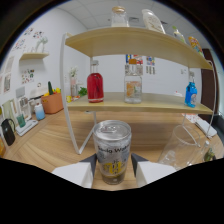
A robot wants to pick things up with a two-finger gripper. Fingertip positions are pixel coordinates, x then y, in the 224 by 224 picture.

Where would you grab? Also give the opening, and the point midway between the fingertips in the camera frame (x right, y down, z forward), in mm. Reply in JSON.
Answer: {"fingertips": [[88, 144], [135, 143]], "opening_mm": 72, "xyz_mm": [0, 48, 125]}

